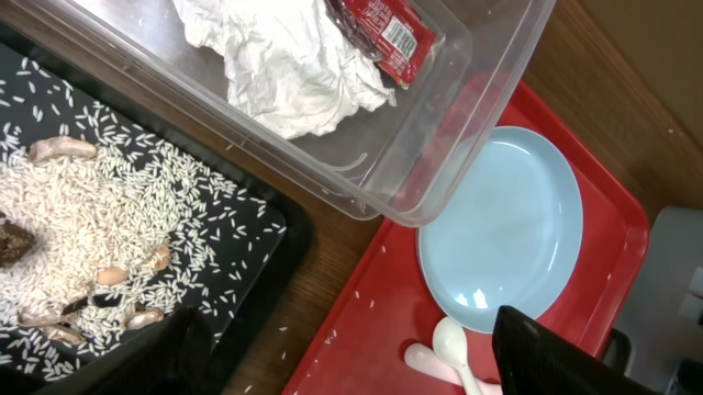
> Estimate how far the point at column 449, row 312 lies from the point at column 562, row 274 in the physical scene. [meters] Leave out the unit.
0.132
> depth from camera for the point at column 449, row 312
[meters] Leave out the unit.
0.303
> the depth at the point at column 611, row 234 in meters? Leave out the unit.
0.394
